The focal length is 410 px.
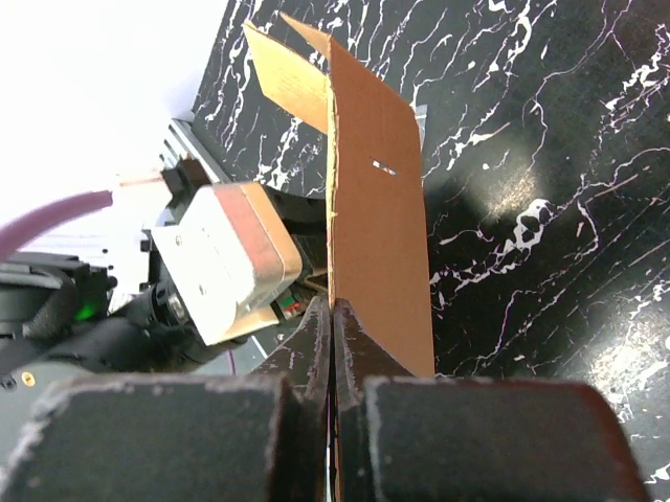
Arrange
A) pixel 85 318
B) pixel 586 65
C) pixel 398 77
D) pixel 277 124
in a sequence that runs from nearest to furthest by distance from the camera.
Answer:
pixel 85 318 → pixel 586 65 → pixel 398 77 → pixel 277 124

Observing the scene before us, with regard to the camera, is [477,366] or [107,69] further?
[107,69]

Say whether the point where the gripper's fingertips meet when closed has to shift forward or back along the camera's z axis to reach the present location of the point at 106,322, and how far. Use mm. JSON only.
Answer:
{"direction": "forward", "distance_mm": 55}

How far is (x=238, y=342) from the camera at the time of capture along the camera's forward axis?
234mm

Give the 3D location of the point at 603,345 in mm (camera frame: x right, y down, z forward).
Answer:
(194, 66, 298)

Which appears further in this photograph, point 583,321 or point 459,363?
point 459,363

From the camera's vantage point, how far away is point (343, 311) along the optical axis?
12.5 centimetres

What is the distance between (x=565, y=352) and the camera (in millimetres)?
316

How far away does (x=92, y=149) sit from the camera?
2.158 ft

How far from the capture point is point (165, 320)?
0.217m

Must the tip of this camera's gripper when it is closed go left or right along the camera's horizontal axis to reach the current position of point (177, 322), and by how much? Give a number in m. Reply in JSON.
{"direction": "left", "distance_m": 0.085}

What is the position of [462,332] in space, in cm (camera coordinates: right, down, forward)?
(11.2, 7.0, 37.2)

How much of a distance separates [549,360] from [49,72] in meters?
0.690

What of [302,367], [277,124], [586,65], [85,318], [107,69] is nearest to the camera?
[302,367]

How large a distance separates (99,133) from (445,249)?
0.581 meters

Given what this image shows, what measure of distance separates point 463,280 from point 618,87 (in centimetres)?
18.5

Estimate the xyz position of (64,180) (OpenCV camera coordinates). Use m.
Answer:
(-0.451, -0.123, 0.666)

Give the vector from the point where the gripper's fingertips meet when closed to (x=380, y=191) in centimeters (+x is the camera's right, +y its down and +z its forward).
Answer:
(2.0, -4.7, 3.1)

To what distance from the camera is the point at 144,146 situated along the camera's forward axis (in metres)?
0.710

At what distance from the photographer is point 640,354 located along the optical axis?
28.4 cm

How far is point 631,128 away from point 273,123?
39.2cm

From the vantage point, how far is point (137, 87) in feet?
2.070

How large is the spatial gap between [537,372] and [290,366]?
1.008ft

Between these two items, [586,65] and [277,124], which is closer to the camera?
[586,65]

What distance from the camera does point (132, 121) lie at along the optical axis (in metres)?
0.664

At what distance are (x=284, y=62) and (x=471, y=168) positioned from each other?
8.06 inches

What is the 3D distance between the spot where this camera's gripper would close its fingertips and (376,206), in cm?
5.1
